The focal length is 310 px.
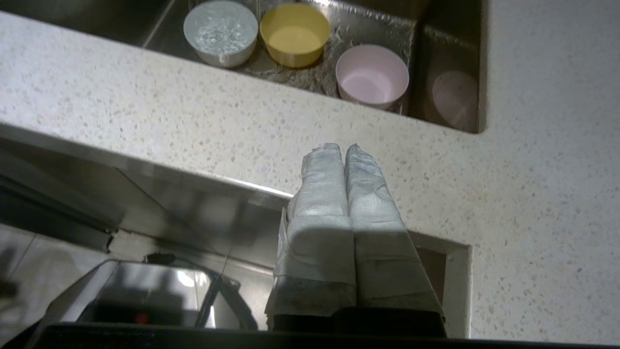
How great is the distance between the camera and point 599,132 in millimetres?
287

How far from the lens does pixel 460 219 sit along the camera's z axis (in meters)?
0.241

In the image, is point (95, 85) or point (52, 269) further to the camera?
point (52, 269)

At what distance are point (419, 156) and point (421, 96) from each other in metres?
0.268

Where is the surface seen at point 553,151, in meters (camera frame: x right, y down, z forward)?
(0.216, -0.022, 0.274)

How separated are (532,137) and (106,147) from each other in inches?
14.23

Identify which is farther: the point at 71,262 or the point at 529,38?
the point at 71,262

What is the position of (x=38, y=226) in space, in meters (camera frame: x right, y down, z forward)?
(-0.628, 0.116, 0.708)

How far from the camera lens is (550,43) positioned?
329 millimetres

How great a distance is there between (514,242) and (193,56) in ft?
1.808

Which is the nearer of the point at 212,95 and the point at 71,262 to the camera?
the point at 212,95

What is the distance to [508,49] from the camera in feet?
1.053

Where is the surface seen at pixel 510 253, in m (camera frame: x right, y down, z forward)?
(0.151, 0.058, 0.234)

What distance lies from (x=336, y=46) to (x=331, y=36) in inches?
1.14

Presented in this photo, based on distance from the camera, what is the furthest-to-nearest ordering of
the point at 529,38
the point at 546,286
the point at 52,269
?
1. the point at 52,269
2. the point at 529,38
3. the point at 546,286

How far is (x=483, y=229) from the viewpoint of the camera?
239mm

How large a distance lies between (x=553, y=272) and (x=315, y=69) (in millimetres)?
462

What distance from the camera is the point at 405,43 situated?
23.60 inches

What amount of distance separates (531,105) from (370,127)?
6.46 inches

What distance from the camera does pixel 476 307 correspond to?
217 mm

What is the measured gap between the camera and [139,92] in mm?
260

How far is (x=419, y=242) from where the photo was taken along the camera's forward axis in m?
0.248

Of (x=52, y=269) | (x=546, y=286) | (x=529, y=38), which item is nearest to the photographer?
(x=546, y=286)
